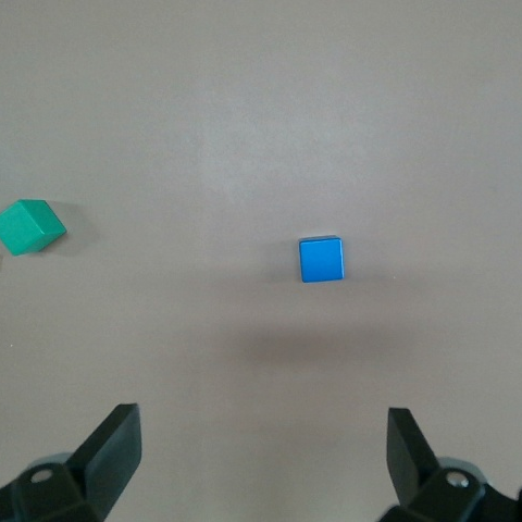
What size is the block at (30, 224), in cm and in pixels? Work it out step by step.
Real span ≈ 6.4 cm
Edges: (4, 243), (50, 210)
Apparent span = √((50 − 4)² + (243 − 210)²) = 57 px
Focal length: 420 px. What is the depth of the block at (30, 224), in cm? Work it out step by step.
Distance from the camera = focal length × real span ÷ apparent span = 420 × 6.4 ÷ 57 = 47.2 cm
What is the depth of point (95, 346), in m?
0.561
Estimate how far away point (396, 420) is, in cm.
13.8
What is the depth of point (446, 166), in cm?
52.8
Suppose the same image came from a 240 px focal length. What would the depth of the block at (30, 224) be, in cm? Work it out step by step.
Distance from the camera = focal length × real span ÷ apparent span = 240 × 6.4 ÷ 57 = 26.9 cm
